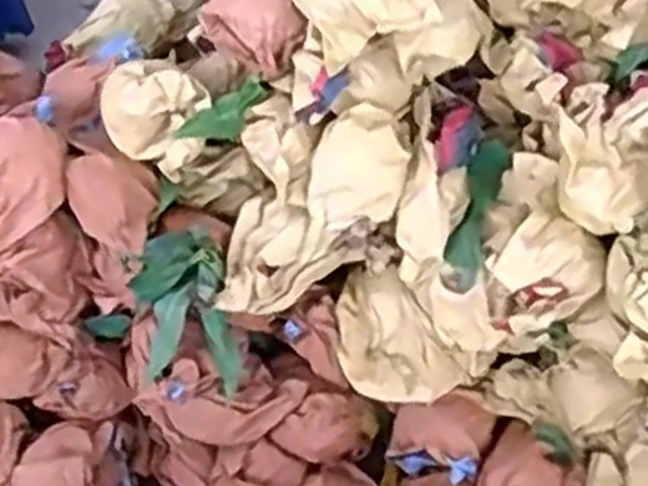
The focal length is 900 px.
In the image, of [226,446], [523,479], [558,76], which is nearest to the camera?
[558,76]

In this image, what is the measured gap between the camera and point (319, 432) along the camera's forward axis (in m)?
0.712

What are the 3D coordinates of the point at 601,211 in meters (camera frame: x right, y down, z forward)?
(0.173, -0.019, 0.570)

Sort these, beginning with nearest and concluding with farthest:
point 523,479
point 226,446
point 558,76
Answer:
point 558,76
point 523,479
point 226,446

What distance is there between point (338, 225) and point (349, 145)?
5.8 centimetres

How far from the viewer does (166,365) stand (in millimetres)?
674

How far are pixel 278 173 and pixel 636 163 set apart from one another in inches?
9.74

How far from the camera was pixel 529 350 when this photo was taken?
0.700m

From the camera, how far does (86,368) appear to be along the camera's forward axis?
759mm

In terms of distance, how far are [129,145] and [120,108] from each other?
1.20 inches

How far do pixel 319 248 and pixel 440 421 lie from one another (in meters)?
0.175

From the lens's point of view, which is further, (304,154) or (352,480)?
(352,480)

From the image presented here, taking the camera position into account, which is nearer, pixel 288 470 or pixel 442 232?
pixel 442 232

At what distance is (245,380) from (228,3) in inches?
11.33

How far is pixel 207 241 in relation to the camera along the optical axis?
66.2 centimetres

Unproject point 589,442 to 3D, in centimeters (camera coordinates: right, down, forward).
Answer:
(19.8, 14.9, 68.2)

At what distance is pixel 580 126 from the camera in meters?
0.573

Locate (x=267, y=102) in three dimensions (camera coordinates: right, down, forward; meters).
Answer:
(-0.042, -0.105, 0.676)

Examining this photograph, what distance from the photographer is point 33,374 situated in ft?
2.413

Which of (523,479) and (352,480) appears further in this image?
(352,480)

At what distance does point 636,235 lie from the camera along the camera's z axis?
58.8 centimetres

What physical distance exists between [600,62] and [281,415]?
35.3 cm

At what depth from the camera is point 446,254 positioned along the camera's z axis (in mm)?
651
